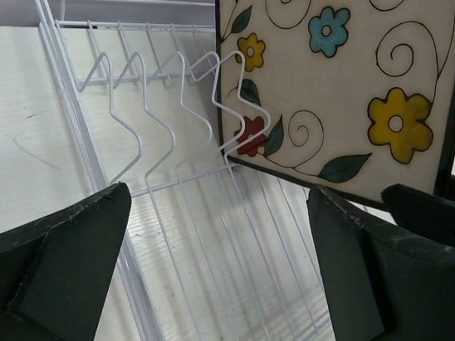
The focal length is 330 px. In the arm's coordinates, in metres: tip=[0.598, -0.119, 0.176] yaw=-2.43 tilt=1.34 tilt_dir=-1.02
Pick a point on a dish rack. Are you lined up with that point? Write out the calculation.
Dish rack: at (217, 265)
Going straight down, the gripper lands at: (119, 239)
Gap right in the image ≈ 0.096 m
Gap up in the image ≈ -0.016 m
Image right, in the arm's axes = (cos(yaw), sin(yaw)) = (cos(-2.43), sin(-2.43)) = (-0.757, -0.653)
Image up, in the arm's axes = (-sin(yaw), cos(yaw)) = (0.653, -0.757)
Move = gap right × image right + gap up × image up = 0.096 × (-0.757, -0.653) + (-0.016) × (0.653, -0.757) = (-0.083, -0.051) m
Target = tip + move = (0.598, -0.119) + (-0.083, -0.051) = (0.515, -0.170) m
Length of the move = √((-0.083)² + (-0.051)²) = 0.097 m
Lined up (within 0.02 m)? 0.097 ≥ 0.02, so no
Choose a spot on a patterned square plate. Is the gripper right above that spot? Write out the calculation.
Patterned square plate: at (355, 42)
Going straight down, the gripper lands at: (119, 239)
Gap right in the image ≈ 0.095 m
Gap up in the image ≈ 0.118 m
Image right, in the arm's axes = (cos(yaw), sin(yaw)) = (cos(-2.43), sin(-2.43)) = (-0.757, -0.653)
Image up, in the arm's axes = (-sin(yaw), cos(yaw)) = (0.653, -0.757)
Move = gap right × image right + gap up × image up = 0.095 × (-0.757, -0.653) + 0.118 × (0.653, -0.757) = (0.005, -0.151) m
Target = tip + move = (0.598, -0.119) + (0.005, -0.151) = (0.603, -0.270) m
Length of the move = √(0.005² + (-0.151)²) = 0.151 m
Lined up (within 0.02 m)? 0.151 ≥ 0.02, so no
